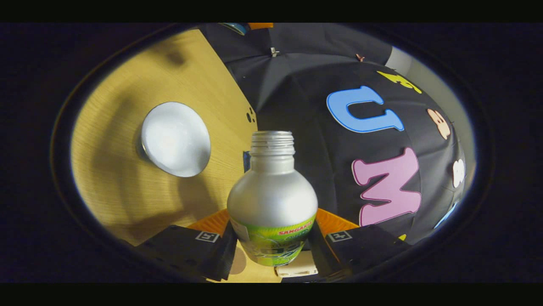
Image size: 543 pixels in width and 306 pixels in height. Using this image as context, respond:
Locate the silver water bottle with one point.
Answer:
(272, 191)

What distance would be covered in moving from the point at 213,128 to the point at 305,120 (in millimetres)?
366

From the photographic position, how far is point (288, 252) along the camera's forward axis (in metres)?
0.091

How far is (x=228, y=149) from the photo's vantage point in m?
0.262

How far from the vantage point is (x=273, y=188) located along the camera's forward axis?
81 mm

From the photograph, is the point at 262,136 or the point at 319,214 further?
the point at 319,214

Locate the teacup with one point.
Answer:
(176, 139)

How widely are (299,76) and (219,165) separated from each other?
1.754 ft

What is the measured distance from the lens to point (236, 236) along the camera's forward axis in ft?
0.322

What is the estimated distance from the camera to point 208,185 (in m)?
0.171

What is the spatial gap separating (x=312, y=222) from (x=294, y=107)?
513 mm

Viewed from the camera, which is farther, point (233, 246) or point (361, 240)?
point (233, 246)

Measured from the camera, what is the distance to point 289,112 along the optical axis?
1.626 ft

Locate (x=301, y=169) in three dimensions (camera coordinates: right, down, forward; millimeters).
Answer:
(104, 24, 448)

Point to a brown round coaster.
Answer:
(238, 262)

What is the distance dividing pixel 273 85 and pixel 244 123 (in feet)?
0.954

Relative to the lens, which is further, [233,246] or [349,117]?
[349,117]

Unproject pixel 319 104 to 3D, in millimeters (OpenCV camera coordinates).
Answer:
(192, -270, 443)

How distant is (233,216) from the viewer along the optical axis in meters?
0.084

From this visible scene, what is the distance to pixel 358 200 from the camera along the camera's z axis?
0.346 metres
